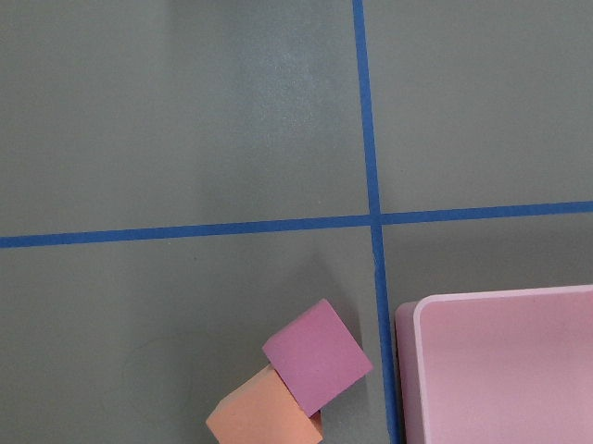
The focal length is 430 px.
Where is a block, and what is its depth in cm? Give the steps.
Location: (313, 353)
Opposite edges: (292, 322), (341, 391)
Size in pixels = sqrt((341 - 292)^2 + (391 - 322)^2) = 85 px
Actual size: about 6.0 cm
Depth = focal length * actual size / size in pixels = 430 * 6.0 / 85 = 30.4 cm
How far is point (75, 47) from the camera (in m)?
0.418
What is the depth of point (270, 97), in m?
0.409
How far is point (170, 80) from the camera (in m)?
0.412
